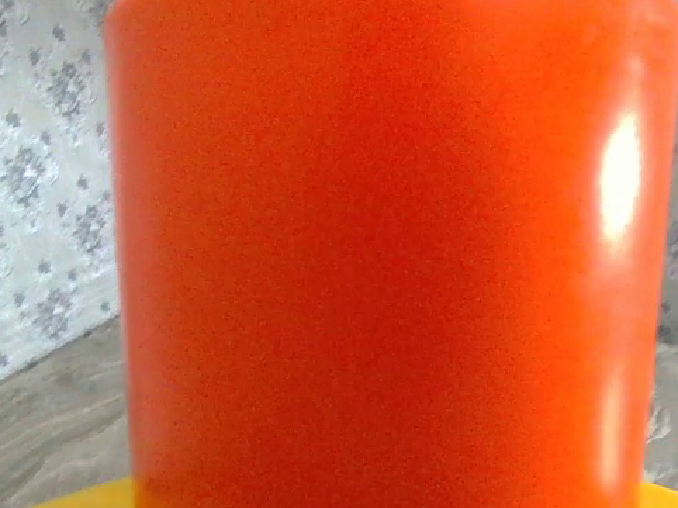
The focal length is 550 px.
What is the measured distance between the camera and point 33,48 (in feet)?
1.563

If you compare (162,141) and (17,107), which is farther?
(17,107)

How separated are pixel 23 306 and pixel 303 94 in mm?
536

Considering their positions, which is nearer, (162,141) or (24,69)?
(162,141)

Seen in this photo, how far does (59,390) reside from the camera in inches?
18.49

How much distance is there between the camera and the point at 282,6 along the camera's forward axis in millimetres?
41

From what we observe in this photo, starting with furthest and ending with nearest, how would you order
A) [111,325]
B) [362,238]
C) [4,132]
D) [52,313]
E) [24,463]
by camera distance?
[111,325], [52,313], [4,132], [24,463], [362,238]

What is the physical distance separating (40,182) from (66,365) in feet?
0.537

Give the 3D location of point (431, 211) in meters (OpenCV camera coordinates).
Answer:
(0.007, -0.003, 0.042)

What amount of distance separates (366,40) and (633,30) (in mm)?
22

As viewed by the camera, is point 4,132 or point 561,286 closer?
point 561,286

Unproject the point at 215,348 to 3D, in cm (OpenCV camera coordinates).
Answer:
(-1.0, 0.8, 4.6)

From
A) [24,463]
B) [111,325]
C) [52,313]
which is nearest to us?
[24,463]

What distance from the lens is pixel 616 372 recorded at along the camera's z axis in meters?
0.046

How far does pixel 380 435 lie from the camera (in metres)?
0.044

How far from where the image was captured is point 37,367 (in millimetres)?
499

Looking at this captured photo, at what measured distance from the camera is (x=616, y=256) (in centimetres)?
4.5

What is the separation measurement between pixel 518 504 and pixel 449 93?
3.4 cm

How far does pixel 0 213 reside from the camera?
1.532ft

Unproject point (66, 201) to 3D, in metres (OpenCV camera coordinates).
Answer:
(-0.251, -0.048, 0.525)

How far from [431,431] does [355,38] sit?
0.100 feet

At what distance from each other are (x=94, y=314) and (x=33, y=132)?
186 mm

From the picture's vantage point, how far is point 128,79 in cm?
4.9
